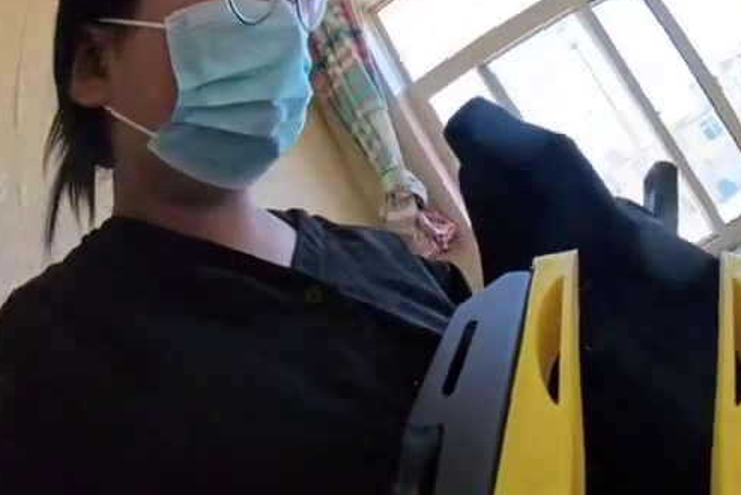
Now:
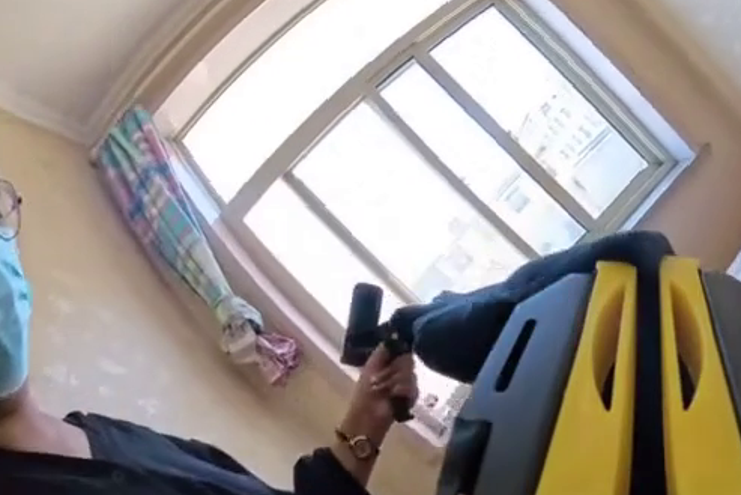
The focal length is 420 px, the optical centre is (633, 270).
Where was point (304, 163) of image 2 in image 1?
[501, 59]
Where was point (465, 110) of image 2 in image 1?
[674, 45]
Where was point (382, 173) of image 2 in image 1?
[578, 87]
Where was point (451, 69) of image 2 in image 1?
[667, 1]
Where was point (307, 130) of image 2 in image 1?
[510, 28]
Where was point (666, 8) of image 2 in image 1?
out of view
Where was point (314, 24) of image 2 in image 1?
out of view
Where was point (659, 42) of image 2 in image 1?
out of view
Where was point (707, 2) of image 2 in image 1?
out of view
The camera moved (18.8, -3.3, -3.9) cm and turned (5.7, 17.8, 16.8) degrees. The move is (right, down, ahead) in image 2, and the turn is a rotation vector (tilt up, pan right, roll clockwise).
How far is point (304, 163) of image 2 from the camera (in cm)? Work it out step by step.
Same point in image 1: (501, 59)
Lens distortion: too large to triangulate
Depth ≈ 188.2 cm
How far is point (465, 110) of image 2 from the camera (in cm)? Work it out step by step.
Same point in image 1: (674, 45)
Lens distortion: too large to triangulate
Depth ≈ 222.6 cm
